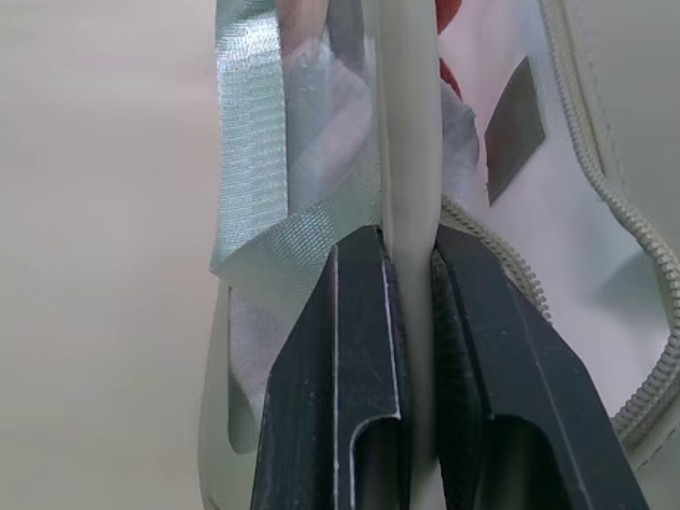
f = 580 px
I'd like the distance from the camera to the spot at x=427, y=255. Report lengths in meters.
0.079
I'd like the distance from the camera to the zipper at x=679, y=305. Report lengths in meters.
0.084
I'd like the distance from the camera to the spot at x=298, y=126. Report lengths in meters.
0.161
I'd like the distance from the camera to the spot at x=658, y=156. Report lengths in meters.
0.101
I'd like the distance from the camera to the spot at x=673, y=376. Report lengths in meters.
0.082
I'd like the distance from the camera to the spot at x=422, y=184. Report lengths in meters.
0.080
